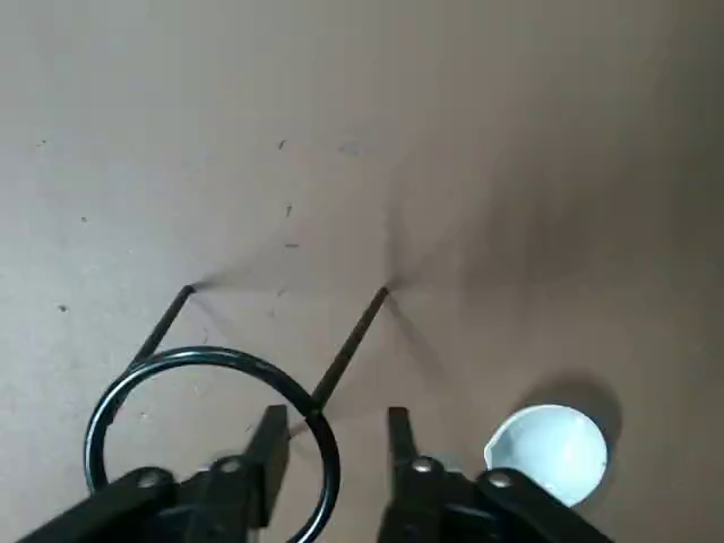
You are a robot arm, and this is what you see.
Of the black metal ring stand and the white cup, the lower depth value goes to the black metal ring stand.
